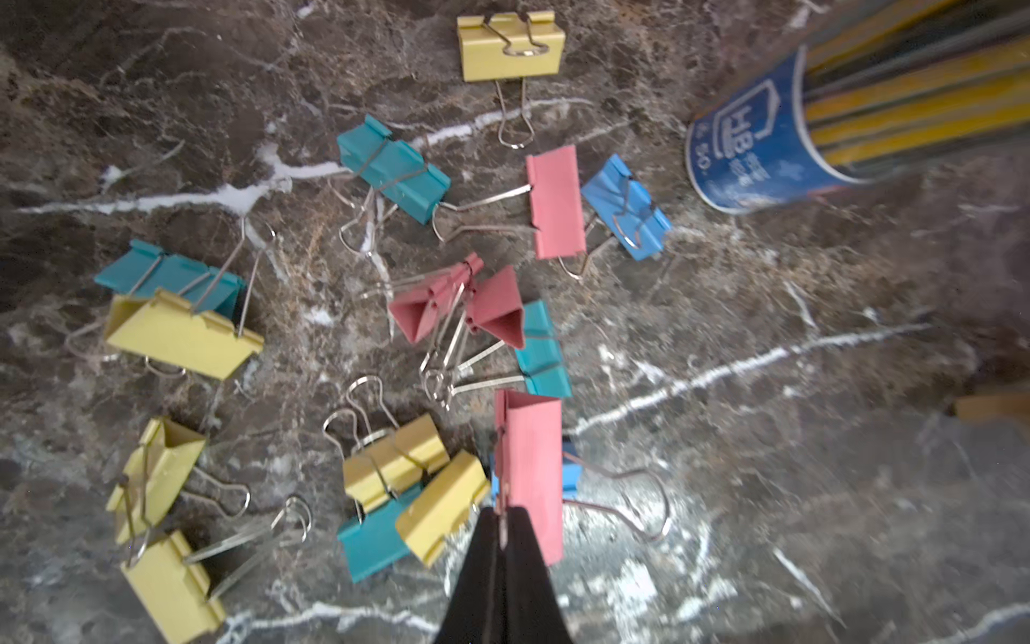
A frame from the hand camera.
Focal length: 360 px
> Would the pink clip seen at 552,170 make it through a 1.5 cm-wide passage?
No
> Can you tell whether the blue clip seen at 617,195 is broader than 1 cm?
Yes
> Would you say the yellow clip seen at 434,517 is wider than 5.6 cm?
No
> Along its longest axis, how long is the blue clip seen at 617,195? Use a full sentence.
The longest measurement of the blue clip seen at 617,195 is around 5.1 cm.
